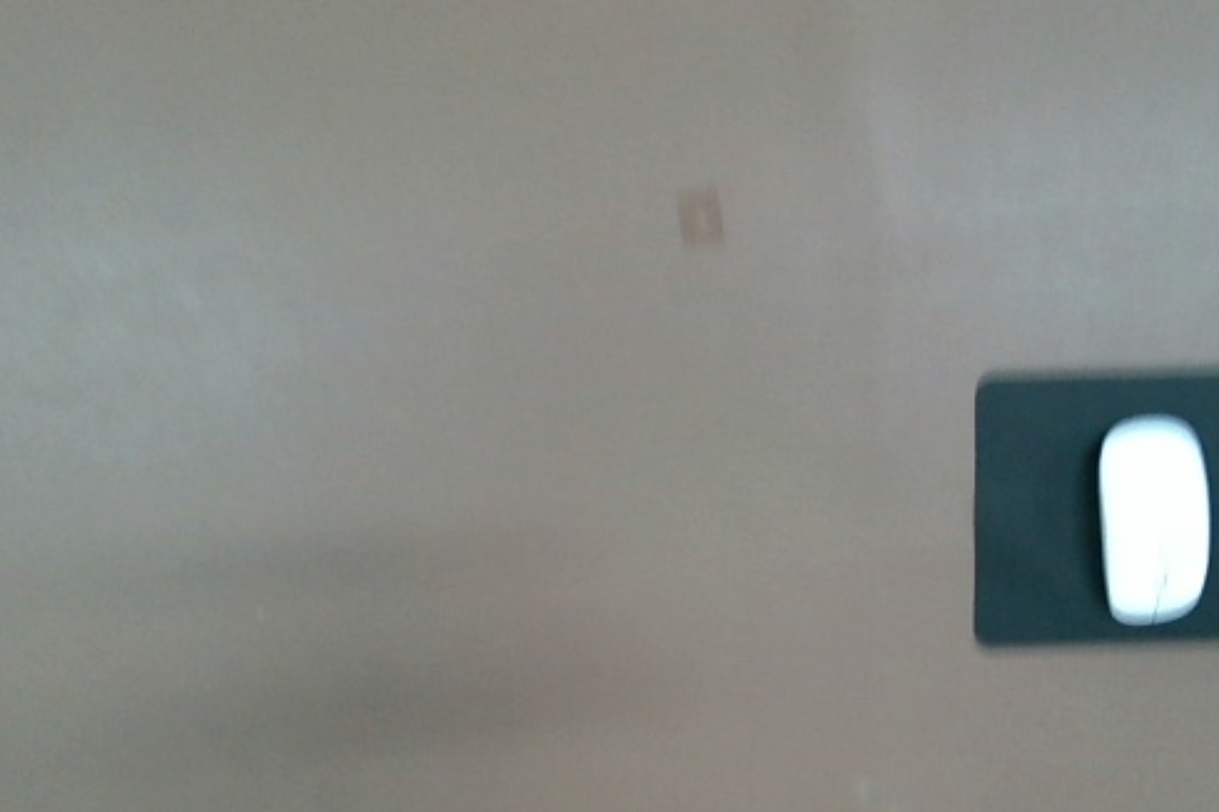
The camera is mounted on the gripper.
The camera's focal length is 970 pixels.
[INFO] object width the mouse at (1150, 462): 61 millimetres.
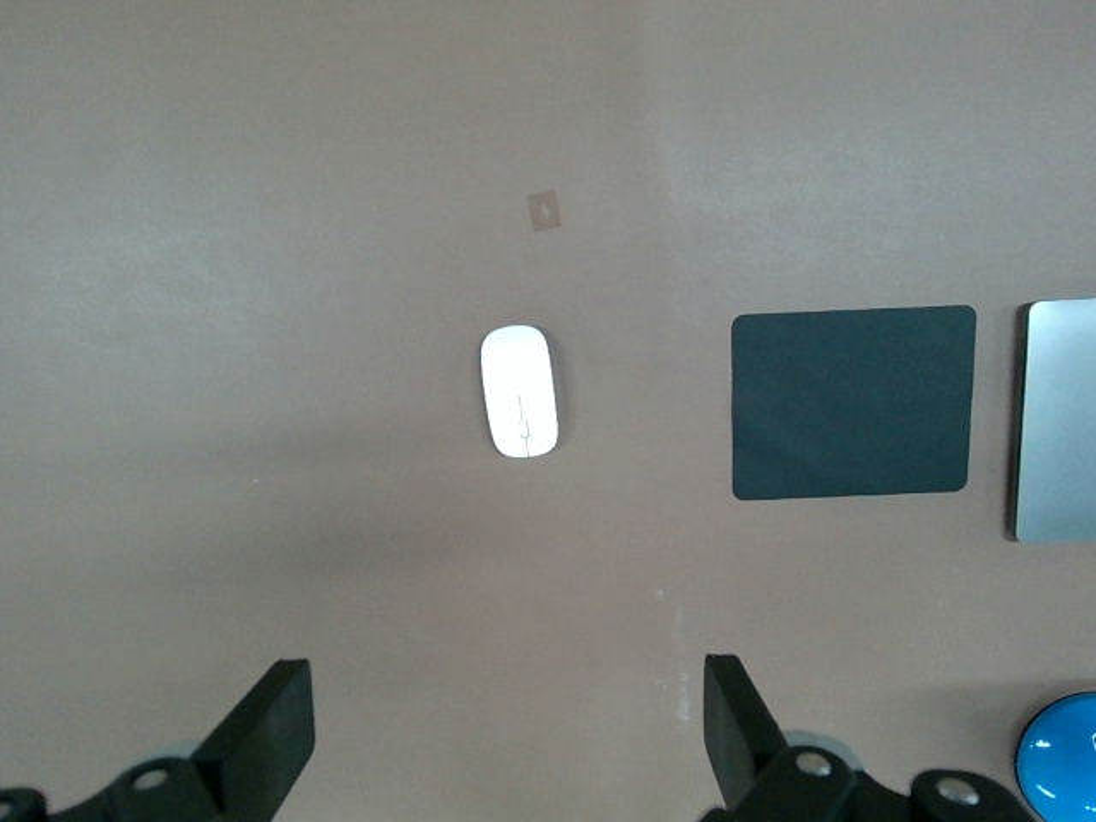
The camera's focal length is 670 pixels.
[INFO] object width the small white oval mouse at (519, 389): 58 millimetres.
